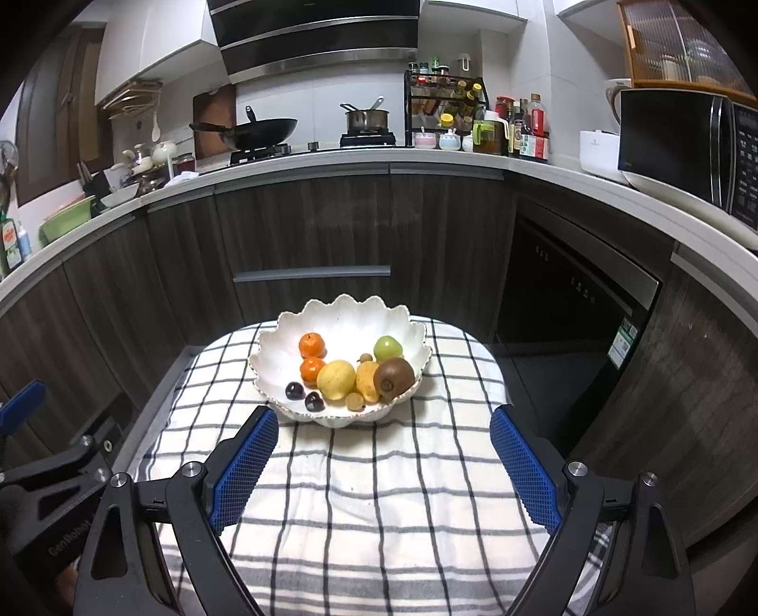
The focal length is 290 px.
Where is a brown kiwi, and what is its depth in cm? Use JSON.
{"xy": [393, 373], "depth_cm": 37.4}
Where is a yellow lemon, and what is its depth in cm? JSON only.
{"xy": [336, 379], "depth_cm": 39.9}
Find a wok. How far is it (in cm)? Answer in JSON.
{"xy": [256, 130], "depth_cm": 81.7}
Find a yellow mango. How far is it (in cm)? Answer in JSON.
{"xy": [367, 379], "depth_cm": 41.5}
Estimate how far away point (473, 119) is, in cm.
92.1
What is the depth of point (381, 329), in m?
0.54
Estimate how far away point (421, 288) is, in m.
1.01
